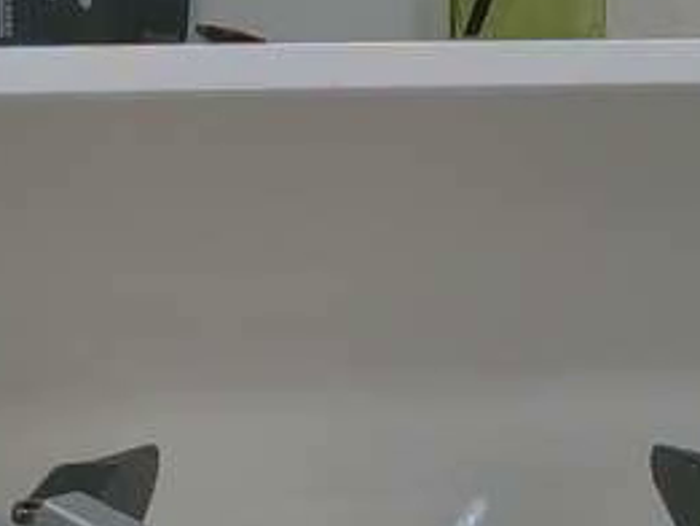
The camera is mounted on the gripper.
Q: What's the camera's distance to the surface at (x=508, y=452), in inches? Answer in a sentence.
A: From the lens, the surface at (x=508, y=452) is about 27.5 in away.
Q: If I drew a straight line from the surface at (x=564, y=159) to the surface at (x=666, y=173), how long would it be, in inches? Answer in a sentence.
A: A string stretched from the surface at (x=564, y=159) to the surface at (x=666, y=173) would measure 2.7 in.
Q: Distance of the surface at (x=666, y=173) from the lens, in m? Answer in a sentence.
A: Along the camera's viewing axis, the surface at (x=666, y=173) is 0.682 m out.
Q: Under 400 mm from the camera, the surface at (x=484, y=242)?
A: no
